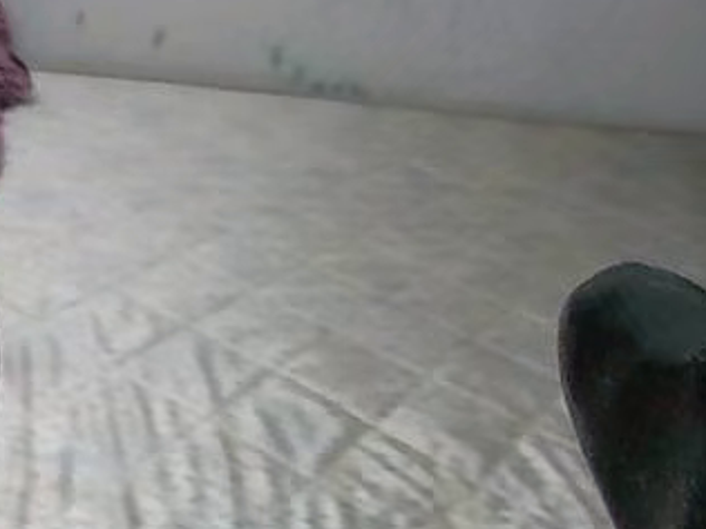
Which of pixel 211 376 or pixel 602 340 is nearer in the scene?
pixel 602 340

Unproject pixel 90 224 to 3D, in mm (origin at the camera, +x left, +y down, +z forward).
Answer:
(272, -42, 912)

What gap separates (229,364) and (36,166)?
0.40 metres

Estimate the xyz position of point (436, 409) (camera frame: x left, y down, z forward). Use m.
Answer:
(-0.066, 0.121, 0.769)

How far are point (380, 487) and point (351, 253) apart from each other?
35.3 cm

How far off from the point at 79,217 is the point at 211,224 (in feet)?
0.46

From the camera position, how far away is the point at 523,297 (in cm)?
97.3

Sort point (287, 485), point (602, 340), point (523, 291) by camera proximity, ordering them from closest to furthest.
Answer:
1. point (602, 340)
2. point (287, 485)
3. point (523, 291)

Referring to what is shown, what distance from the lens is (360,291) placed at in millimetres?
913

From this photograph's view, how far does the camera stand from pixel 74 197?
3.128 ft

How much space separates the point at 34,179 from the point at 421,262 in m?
0.43

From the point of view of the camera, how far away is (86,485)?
0.60 m

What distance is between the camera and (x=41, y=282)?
0.80 metres

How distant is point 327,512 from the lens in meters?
0.63

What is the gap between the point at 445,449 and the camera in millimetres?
725

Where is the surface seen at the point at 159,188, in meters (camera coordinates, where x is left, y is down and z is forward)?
(0.221, -0.086, 1.013)

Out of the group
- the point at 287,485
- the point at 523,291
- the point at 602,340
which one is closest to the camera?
the point at 602,340

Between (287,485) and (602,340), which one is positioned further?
(287,485)

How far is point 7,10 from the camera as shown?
4.051 feet

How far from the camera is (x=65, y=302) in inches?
30.71

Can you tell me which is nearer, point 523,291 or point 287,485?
point 287,485

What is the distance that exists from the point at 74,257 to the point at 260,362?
0.22 m

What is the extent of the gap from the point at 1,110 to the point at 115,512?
27.11 inches
